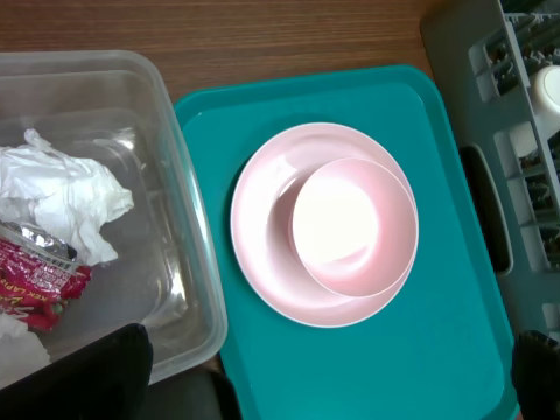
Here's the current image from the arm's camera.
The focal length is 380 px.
Prompt: if the hand moves 5 inches straight ahead, does it still fall short of the pale pink plate @ (x=315, y=144)
Yes or no?
Response: yes

Prompt: Checking: how far is the red shiny wrapper from my camera right now in inches? Round it.
Response: approximately 9 inches

Prompt: Tell me the sideways distance I'd have to cover to line up with the red shiny wrapper. [inches] Round it.
Response: left 7 inches

Prompt: The pale pink plate @ (x=315, y=144) sits on which side of the fingers, left or right?
Response: left

